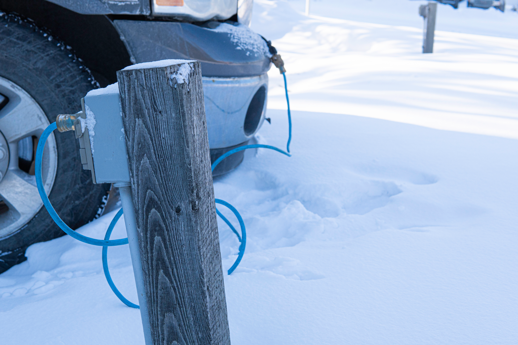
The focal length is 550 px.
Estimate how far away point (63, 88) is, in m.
1.52
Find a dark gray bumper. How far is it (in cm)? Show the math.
Position in the image: (197, 46)
Opposite edges: (119, 32), (269, 57)
Size in the image = √((269 − 119)² + (57 − 32)²) = 152 px
Physical size ≈ 44.3 cm
Distance from the camera = focal length × physical size ÷ size in the image = 550 × 44.3 ÷ 152 = 160.3 cm
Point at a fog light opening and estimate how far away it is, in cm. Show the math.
Position in the image: (255, 111)
Opposite edges: (247, 135), (263, 85)
Size in the image = √((263 − 247)² + (135 − 85)²) = 52 px
Physical size ≈ 18.4 cm
Distance from the camera = focal length × physical size ÷ size in the image = 550 × 18.4 ÷ 52 = 194.6 cm
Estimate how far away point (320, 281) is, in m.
1.26
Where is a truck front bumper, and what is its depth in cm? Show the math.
Position in the image: (219, 72)
Opposite edges: (124, 19), (259, 126)
Size in the image = √((259 − 124)² + (126 − 19)²) = 172 px
Physical size ≈ 53.1 cm
Distance from the camera = focal length × physical size ÷ size in the image = 550 × 53.1 ÷ 172 = 169.8 cm
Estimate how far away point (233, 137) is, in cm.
179.6
